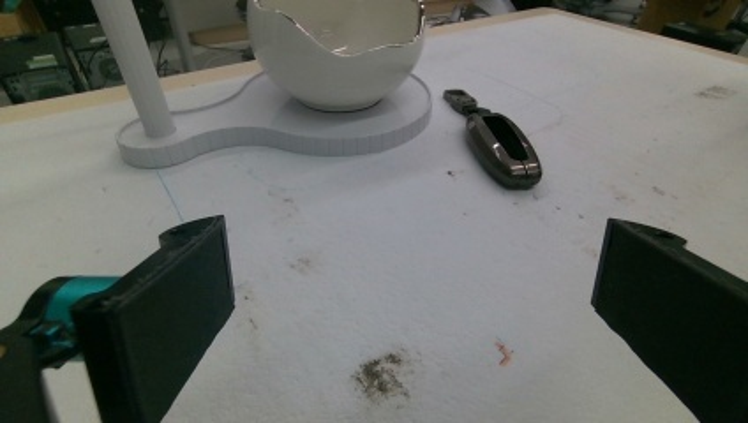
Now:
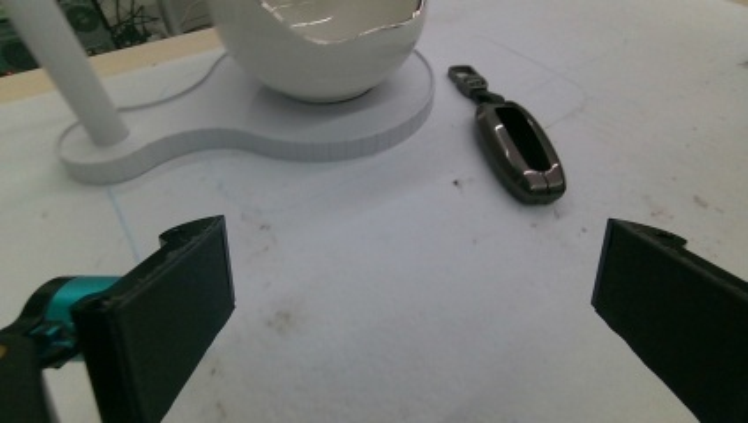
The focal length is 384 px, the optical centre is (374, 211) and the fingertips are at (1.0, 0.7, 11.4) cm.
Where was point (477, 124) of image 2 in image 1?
[467, 131]
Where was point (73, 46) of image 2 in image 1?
[147, 58]
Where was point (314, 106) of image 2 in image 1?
[331, 114]
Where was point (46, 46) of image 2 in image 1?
[128, 59]
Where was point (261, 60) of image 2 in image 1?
[291, 71]
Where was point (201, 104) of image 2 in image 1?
[237, 110]
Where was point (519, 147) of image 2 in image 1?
[503, 144]
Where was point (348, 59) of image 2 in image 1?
[360, 70]
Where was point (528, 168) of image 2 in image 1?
[510, 158]
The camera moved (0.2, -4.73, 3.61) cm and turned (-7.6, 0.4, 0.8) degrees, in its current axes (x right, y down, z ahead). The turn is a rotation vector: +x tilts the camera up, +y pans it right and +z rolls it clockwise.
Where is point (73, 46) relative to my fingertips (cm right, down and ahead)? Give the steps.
Match in image 1: (147, 58)
Lens distortion: small
With the camera's turn undone = (147, 58) rotated by (7.6, -0.4, -0.8) degrees = (126, -2)
Parallax in x = 126 - 73 = 53 px
Pixels from centre = 126 - 374 = -248 px
Depth = (focal length × move right - pixels from centre × move ahead) / parallax = (384 × 0.2 - (-248) × 3.61) / 53 = (76.8 - (-895.28)) / 53 = 972.08 / 53 = 18.3 cm
Right of the camera ≈ -14.5 cm
Down from the camera ≈ -8.0 cm
Offset = (right, down, depth) - fingertips = (-14.5, -8.0, 18.3) - (1.0, 0.7, 11.4) = (-15.5, -8.7, 6.9) cm
Would the fingertips close on that exact spot? no
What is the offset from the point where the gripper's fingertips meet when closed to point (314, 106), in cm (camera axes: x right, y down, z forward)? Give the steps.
Match in image 1: (331, 114)
Lens distortion: small
With the camera's turn undone = (331, 114) rotated by (7.6, -0.4, -0.8) degrees = (325, 58)
Parallax in y = 58 - 106 = -48 px
Pixels from centre = 58 - 211 = -153 px
Depth = (focal length × move down - pixels from centre × move ahead) / parallax = (384 × (-4.73) - (-153) × 3.61) / (-48) = (-1816.32 - (-552.33)) / (-48) = -1263.99 / (-48) = 26.3 cm
Right of the camera = (x - centre x) × depth / focal length = (314 - 374) × 26.3 / 384 = -4.1 cm
Down from the camera = (y - centre y) × depth / focal length = (106 - 211) × 26.3 / 384 = -7.2 cm
Offset = (right, down, depth) - fingertips = (-4.1, -7.2, 26.3) - (1.0, 0.7, 11.4) = (-5.1, -7.9, 14.9) cm
Would the fingertips close on that exact spot? no
